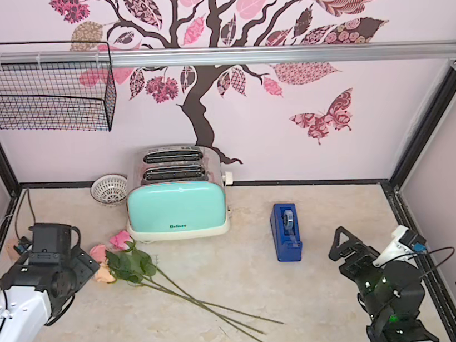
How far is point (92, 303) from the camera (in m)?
0.983
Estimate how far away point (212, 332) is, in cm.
93.3
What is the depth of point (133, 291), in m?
0.998
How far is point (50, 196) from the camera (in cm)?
122.2
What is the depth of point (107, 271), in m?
0.988
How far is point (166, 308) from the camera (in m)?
0.970
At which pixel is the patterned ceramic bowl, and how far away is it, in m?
(108, 188), 1.190 m
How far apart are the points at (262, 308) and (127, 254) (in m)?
0.372
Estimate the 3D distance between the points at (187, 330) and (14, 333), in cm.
50.2
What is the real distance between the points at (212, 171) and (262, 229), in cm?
22.8
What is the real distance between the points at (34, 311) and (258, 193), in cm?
82.1
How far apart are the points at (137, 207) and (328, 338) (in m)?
0.551
